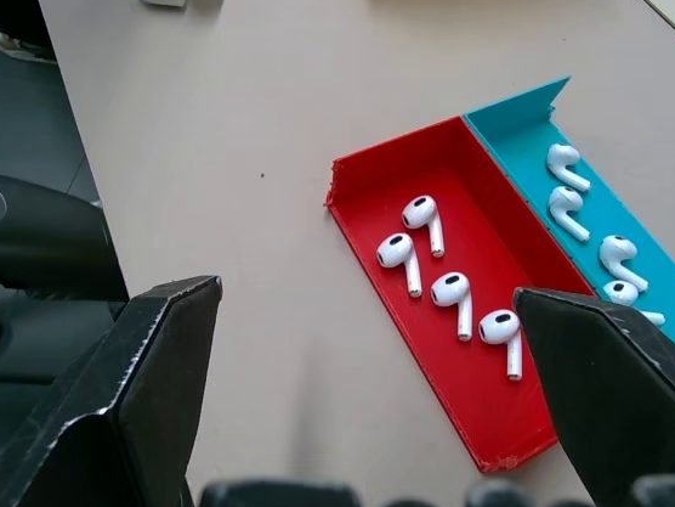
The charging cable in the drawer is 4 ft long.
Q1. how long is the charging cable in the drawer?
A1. 4 ft

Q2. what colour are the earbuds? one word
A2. White

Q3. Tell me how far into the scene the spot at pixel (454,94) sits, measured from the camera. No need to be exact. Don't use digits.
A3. Twenty-nine centimetres.

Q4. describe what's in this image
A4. A gripper's dark jaws are over a pale table with white earbuds sorted into a red tray and a blue tray.

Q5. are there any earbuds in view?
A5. Yes, several.

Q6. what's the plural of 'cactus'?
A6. Cacti or cactuses

